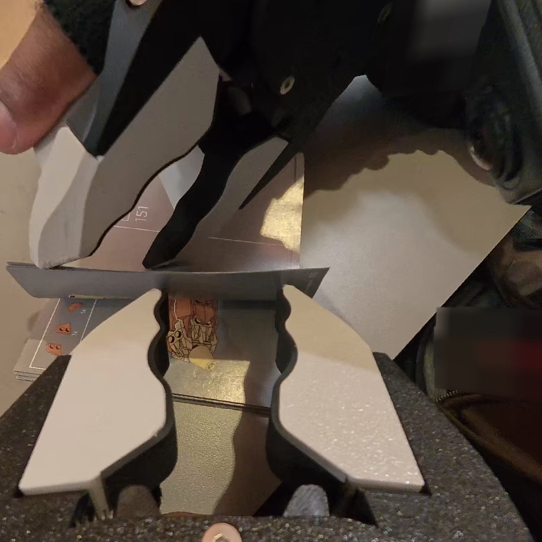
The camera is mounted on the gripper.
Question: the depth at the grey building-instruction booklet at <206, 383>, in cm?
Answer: 15.0 cm or so.

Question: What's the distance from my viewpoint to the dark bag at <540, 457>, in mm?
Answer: The camera is 227 mm from the dark bag at <540, 457>.

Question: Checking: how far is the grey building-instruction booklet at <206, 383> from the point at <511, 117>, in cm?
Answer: Around 13.5 cm.

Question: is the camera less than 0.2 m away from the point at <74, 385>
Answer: yes

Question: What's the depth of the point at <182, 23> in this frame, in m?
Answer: Approximately 0.086 m.

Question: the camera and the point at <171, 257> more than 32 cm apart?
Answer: no

